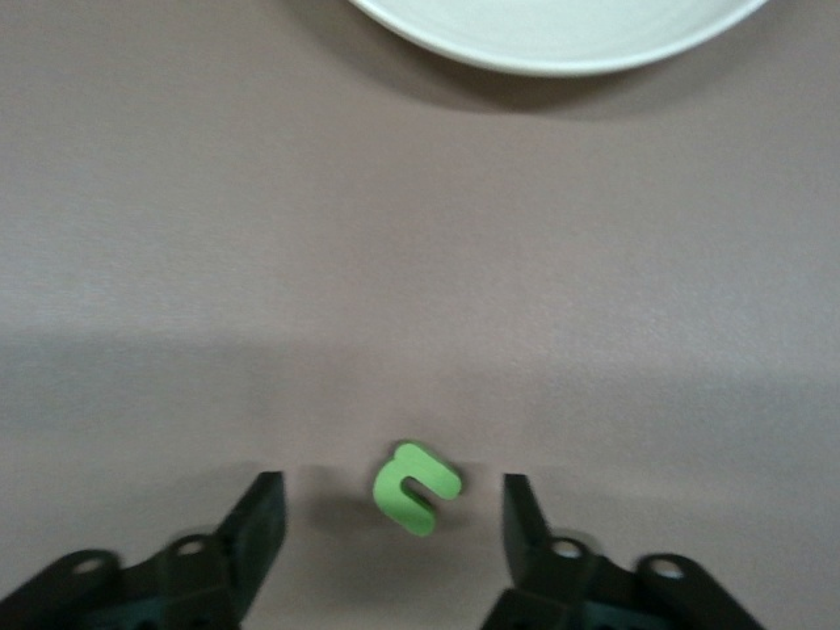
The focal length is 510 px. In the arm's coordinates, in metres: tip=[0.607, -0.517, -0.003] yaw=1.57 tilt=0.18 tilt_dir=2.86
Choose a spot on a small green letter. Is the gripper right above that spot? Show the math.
Small green letter: pixel (412, 462)
Spot straight below the gripper: (392, 513)
Gap right in the picture ≈ 0.007 m
Gap up in the picture ≈ 0.017 m
Picture right, in the arm's axes = (cos(yaw), sin(yaw)) = (cos(1.57), sin(1.57)) = (0.001, 1.000)
Picture up, in the arm's axes = (-sin(yaw), cos(yaw)) = (-1.000, 0.001)
Move = gap right · picture right + gap up · picture up = 0.007 · (0.001, 1.000) + 0.017 · (-1.000, 0.001) = (-0.017, 0.007) m
Target = tip + move = (0.607, -0.517) + (-0.017, 0.007) = (0.590, -0.510) m
Length of the move = √((-0.017)² + 0.007²) = 0.018 m
Lined up (within 0.02 m)? 0.018 < 0.02, so yes
